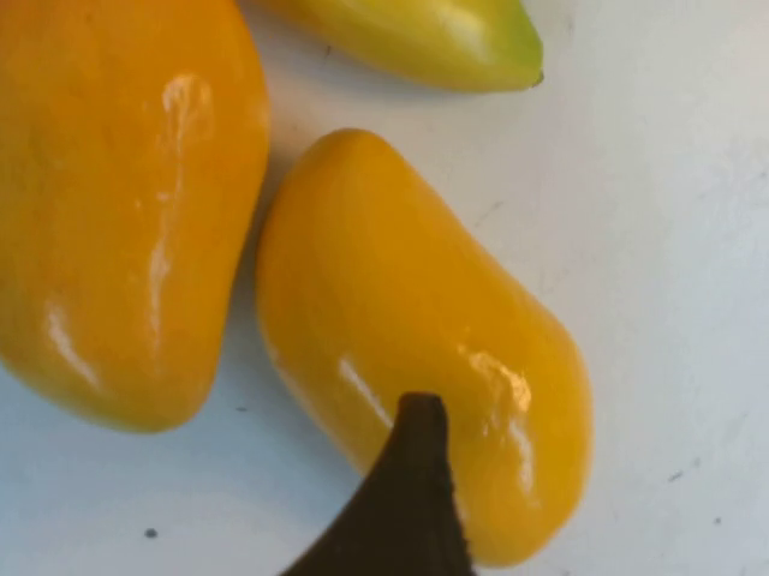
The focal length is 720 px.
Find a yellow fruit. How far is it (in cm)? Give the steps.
Pixel: (382, 303)
Endpoints: (275, 202), (570, 513)
Span in pixels = sqrt((570 - 275)^2 + (513 - 202)^2) = 429 px
Real span ≈ 9.9 cm
Depth = focal length * real span / span in pixels = 720 * 9.9 / 429 = 16.6 cm
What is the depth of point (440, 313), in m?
0.16
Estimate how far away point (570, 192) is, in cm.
20.1
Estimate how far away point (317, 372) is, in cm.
16.4
